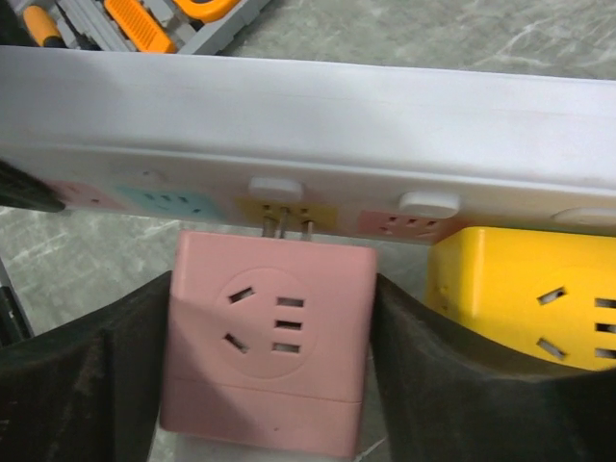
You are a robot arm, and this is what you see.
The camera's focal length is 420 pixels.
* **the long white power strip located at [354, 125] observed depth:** 9.8 centimetres
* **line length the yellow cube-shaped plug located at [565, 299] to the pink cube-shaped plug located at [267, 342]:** 7.7 centimetres
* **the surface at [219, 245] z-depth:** 11.6 centimetres
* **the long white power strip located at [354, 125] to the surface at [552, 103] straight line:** 4.4 centimetres
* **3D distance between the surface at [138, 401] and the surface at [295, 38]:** 26.1 centimetres
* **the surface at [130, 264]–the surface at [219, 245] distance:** 20.5 centimetres
